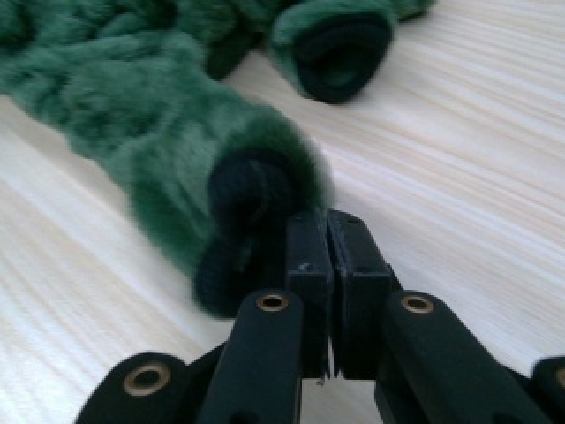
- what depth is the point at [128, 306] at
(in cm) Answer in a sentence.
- The point at [128, 306] sits 14 centimeters from the camera.
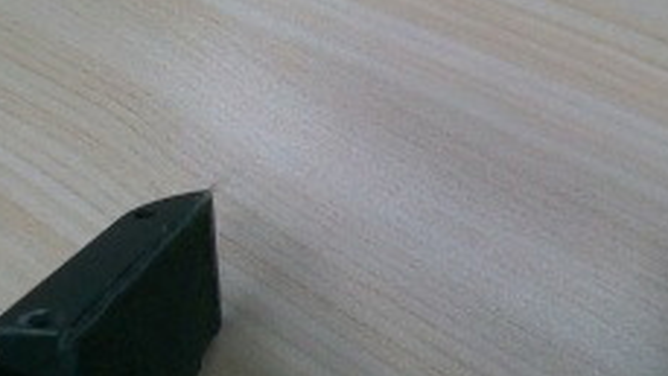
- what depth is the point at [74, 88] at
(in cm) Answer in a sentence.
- The point at [74, 88] sits 13 centimeters from the camera.
